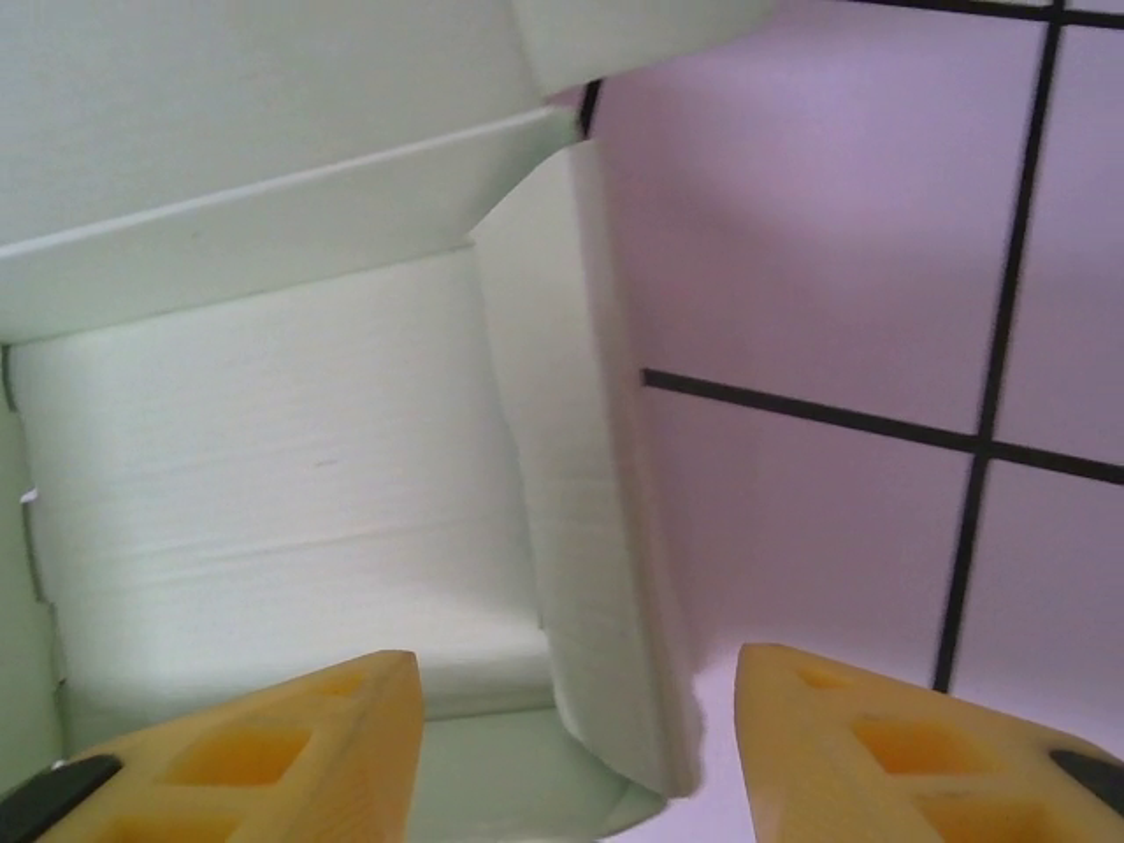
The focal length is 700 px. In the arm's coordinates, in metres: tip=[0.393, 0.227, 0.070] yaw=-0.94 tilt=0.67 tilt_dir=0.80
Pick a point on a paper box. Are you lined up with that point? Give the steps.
Paper box: at (318, 425)
Spot straight below the gripper: (610, 641)
Gap right in the picture ≈ -0.068 m
Gap up in the picture ≈ 0.050 m
Picture right, in the arm's axes = (cos(yaw), sin(yaw)) = (cos(-0.94), sin(-0.94)) = (0.590, -0.808)
Picture up, in the arm's axes = (-sin(yaw), cos(yaw)) = (0.808, 0.590)
Move = gap right × picture right + gap up × picture up = -0.068 × (0.590, -0.808) + 0.050 × (0.808, 0.590) = (0.000, 0.084) m
Target = tip + move = (0.393, 0.227) + (0.000, 0.084) = (0.393, 0.311) m
Length of the move = √(0.000² + 0.084²) = 0.084 m
Lined up (within 0.02 m)? 0.084 ≥ 0.02, so no
